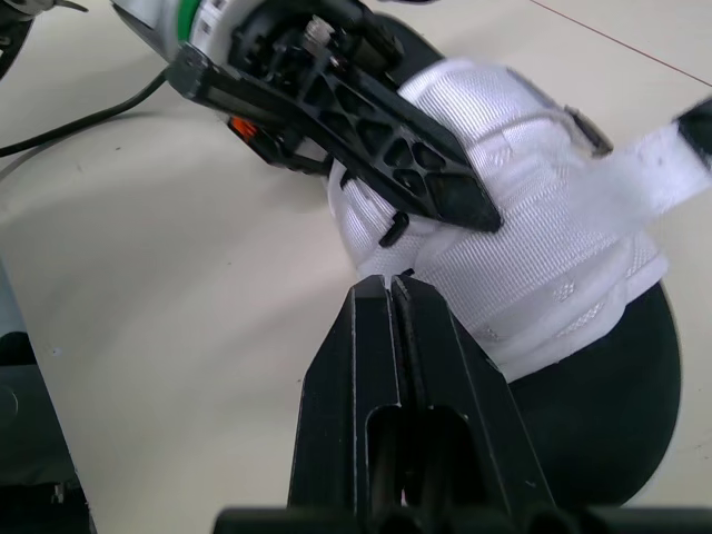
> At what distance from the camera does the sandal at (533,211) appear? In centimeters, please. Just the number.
12.7
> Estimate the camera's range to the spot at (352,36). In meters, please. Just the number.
0.151
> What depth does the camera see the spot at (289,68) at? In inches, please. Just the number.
5.6
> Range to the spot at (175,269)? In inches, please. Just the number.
8.5
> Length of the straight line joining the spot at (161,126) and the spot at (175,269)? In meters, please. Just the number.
0.112
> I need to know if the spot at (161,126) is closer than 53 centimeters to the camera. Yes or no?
Yes
